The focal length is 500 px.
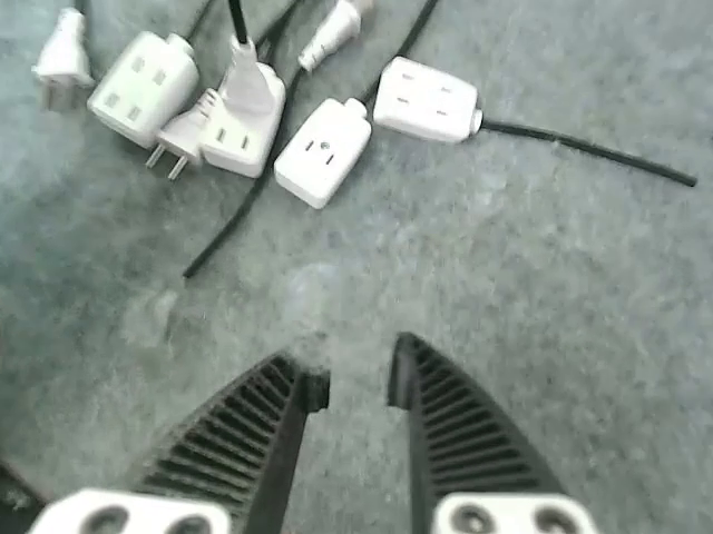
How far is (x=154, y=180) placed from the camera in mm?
260

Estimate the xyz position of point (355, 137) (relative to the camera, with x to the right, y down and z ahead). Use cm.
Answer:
(-0.6, -6.7, 25.7)

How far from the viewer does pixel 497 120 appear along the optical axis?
0.287 metres

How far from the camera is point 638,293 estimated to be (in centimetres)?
27.7

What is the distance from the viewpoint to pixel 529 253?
0.903 ft

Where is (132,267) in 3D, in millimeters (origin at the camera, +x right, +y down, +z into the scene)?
(-117, 0, 252)

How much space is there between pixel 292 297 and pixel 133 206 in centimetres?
9.3

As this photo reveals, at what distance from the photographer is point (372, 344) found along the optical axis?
0.259 meters

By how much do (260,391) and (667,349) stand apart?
25.0cm

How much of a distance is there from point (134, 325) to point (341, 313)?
0.102 meters

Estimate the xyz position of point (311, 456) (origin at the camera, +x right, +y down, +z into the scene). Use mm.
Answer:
(-27, 93, 247)

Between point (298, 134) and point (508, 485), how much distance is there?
0.681 ft

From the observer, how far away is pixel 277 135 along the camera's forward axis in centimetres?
27.1

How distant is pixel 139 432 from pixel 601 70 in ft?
1.050

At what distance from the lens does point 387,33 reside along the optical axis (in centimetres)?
28.8

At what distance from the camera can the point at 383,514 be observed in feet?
0.808

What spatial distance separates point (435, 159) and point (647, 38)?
158 mm

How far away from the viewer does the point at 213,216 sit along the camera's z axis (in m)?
0.261

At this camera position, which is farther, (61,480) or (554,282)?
(554,282)
